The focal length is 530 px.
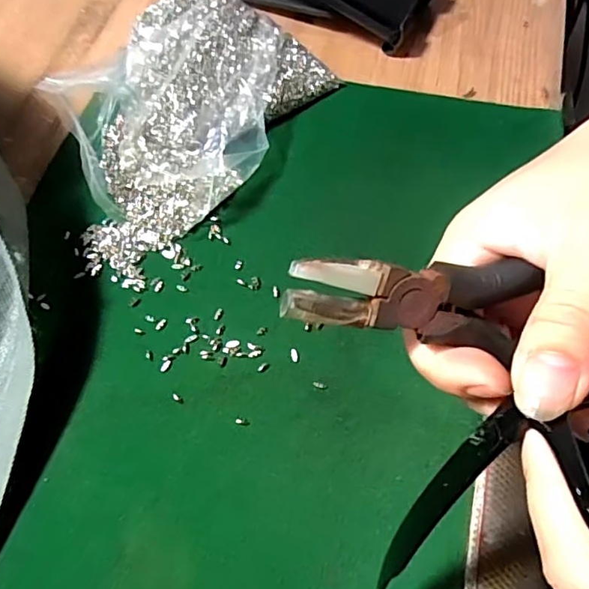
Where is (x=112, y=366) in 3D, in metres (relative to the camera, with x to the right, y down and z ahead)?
(-0.097, 0.038, 0.280)

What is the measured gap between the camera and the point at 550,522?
0.127 m

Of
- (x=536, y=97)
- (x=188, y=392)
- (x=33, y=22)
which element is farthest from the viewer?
(x=33, y=22)

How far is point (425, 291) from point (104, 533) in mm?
190

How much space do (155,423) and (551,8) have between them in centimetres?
39.4

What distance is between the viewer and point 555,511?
0.418 ft

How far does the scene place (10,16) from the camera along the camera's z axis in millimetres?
415

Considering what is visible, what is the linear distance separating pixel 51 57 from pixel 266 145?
19.4cm

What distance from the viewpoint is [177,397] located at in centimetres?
27.1

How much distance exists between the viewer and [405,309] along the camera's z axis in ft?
0.506

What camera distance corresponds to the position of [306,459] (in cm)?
25.5

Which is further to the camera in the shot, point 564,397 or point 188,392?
point 188,392

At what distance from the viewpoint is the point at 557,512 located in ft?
0.418

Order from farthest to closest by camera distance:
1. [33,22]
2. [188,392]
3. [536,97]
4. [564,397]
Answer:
[33,22] > [536,97] > [188,392] > [564,397]

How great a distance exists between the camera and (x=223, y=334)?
0.285 metres

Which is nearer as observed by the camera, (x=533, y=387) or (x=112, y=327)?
(x=533, y=387)

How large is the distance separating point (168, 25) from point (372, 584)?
34.3 cm

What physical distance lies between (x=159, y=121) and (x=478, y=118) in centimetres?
20.6

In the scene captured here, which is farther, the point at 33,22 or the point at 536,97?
the point at 33,22

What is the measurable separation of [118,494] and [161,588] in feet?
0.151

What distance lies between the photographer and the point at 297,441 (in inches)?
10.22

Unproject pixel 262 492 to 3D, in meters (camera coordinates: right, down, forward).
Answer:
(-0.015, 0.093, 0.250)

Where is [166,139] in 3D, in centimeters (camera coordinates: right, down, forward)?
(-8.1, -9.8, 33.4)
